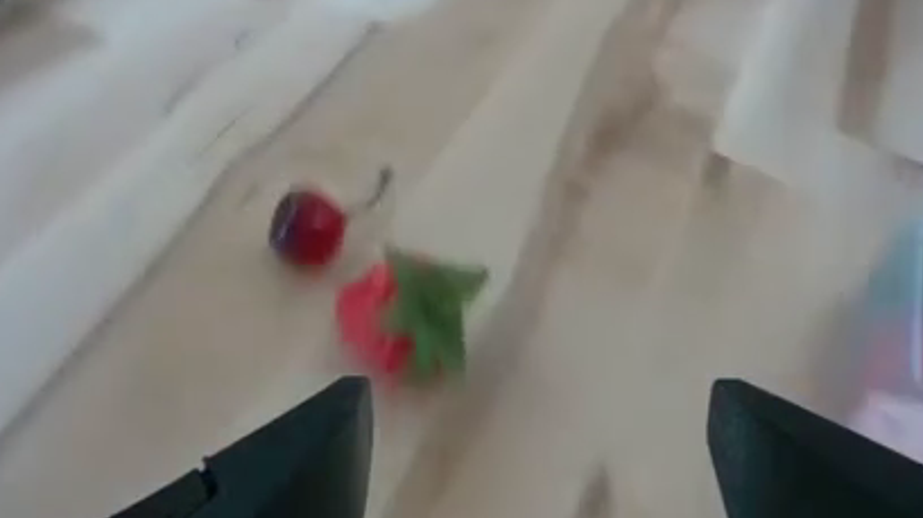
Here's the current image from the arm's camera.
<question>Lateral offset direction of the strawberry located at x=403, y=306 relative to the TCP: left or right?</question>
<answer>left</answer>
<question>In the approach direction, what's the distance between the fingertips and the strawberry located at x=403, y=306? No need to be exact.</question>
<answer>8cm</answer>
